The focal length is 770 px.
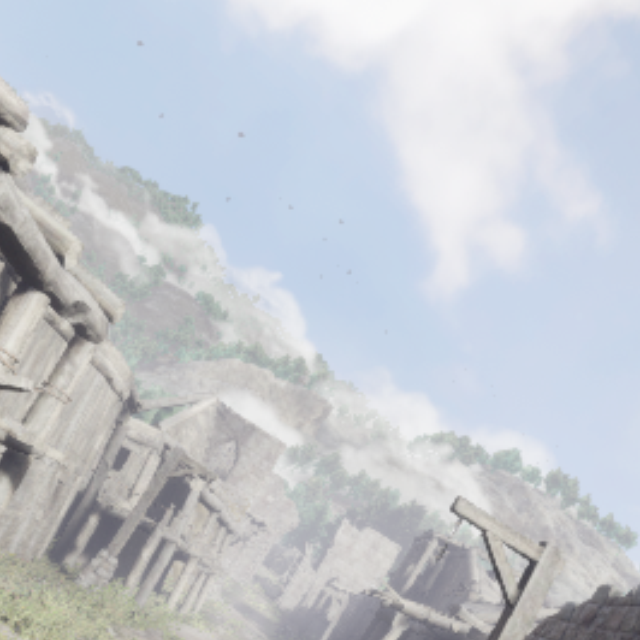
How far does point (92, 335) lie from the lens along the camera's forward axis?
12.7 m

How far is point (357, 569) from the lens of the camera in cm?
7092

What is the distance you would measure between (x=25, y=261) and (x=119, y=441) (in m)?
14.8

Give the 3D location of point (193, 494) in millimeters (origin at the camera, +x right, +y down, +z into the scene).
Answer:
(-4710, 6670, 28043)

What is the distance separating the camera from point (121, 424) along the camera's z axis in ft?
78.8

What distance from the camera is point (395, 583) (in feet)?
148

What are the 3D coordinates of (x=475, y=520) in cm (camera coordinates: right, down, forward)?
(189, 249, 905)

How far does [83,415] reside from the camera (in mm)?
19834

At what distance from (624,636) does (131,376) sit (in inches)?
629

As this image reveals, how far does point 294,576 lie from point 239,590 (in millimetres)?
7936

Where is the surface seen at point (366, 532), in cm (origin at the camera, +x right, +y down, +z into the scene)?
(456, 2108, 7221)

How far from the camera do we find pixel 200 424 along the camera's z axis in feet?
110

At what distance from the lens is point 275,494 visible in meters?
72.2

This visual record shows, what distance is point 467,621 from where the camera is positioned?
2441cm

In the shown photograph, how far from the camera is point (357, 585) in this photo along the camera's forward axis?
70.3 metres
